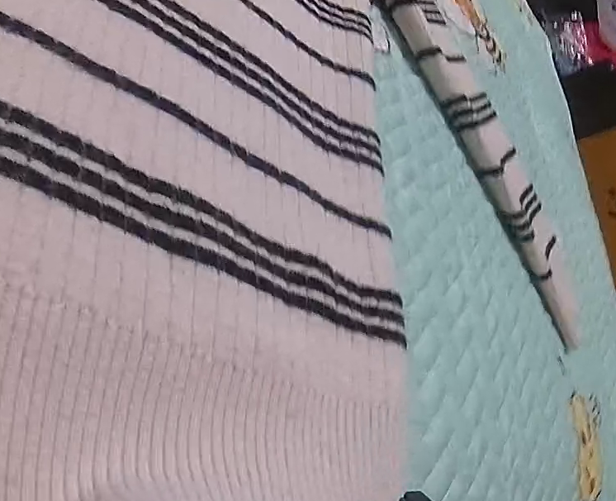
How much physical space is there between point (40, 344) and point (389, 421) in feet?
0.474

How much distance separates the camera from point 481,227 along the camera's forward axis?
0.414 meters

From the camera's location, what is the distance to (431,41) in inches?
16.46

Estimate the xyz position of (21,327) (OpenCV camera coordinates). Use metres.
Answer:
(-0.069, 0.017, 0.135)

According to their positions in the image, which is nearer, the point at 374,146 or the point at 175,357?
the point at 175,357

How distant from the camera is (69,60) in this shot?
0.572 ft

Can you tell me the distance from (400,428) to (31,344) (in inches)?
6.14

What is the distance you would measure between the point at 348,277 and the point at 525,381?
0.207 metres

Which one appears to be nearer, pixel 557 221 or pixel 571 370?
pixel 571 370

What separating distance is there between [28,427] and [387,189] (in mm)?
233

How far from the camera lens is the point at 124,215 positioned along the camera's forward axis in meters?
0.171

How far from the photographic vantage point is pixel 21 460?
123 mm

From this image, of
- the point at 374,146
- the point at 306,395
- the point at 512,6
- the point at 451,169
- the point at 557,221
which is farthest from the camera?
the point at 512,6

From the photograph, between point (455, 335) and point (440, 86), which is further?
point (440, 86)

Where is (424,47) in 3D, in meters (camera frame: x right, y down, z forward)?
(0.084, -0.147, 0.420)

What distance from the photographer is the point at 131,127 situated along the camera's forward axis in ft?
0.608

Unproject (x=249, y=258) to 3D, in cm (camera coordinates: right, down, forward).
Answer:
(-1.9, 0.3, 20.5)

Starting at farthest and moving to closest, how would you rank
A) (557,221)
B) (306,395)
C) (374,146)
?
(557,221) → (374,146) → (306,395)

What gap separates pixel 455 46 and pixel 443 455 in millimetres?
351

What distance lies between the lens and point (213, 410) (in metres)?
0.172

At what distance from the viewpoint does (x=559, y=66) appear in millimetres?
1645

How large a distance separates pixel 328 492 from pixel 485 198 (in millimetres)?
306

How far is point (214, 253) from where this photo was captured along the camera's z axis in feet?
0.632
